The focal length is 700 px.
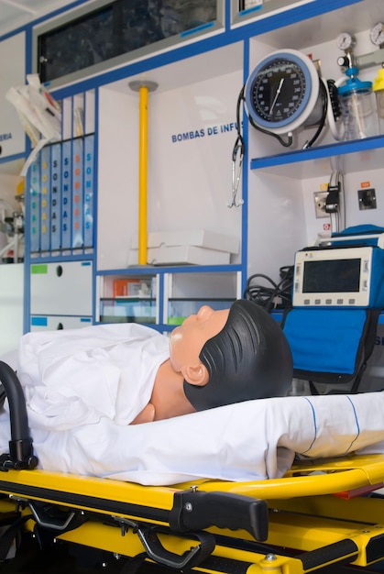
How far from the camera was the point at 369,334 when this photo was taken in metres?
2.38

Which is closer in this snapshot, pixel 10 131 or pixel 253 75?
pixel 253 75

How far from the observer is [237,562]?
1.20 m

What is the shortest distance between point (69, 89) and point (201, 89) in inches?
28.9

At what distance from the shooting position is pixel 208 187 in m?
3.44

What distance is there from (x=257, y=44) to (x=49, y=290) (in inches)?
67.2

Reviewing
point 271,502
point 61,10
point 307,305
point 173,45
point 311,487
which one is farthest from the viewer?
point 61,10

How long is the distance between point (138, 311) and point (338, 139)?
3.99ft

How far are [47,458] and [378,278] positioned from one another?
139 cm

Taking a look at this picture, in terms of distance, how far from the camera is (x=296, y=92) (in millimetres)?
2686

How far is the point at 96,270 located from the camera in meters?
3.51

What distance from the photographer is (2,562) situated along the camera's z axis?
5.94 ft

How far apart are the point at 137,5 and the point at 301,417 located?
2786mm

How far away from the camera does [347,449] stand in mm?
1441

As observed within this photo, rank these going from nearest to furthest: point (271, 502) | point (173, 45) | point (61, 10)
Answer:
1. point (271, 502)
2. point (173, 45)
3. point (61, 10)

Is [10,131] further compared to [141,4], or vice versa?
[10,131]

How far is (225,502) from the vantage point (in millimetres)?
1114

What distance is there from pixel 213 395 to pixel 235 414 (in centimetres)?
19

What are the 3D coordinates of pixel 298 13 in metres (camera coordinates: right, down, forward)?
(0.41, -1.06, 2.72)

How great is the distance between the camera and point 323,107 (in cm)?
274

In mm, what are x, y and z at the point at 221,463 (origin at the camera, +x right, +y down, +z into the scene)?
(53, 319, 1267)

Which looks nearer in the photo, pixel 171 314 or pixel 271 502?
pixel 271 502

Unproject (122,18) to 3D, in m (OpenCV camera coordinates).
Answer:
(-0.35, -1.34, 3.52)
